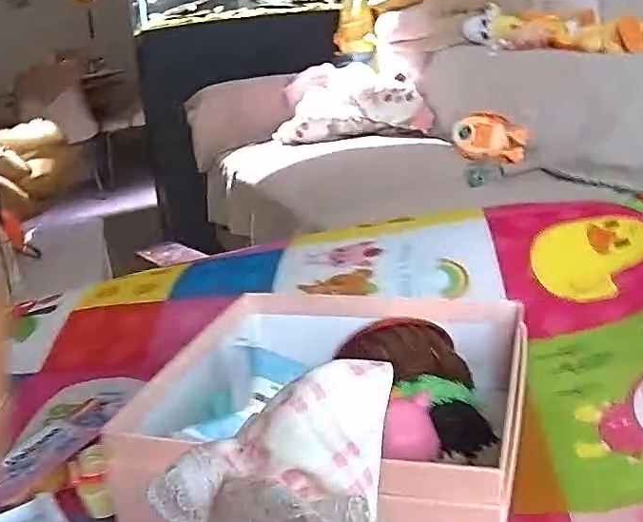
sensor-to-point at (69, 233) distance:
160.8cm
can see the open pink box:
yes
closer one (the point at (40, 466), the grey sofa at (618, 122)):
the point at (40, 466)
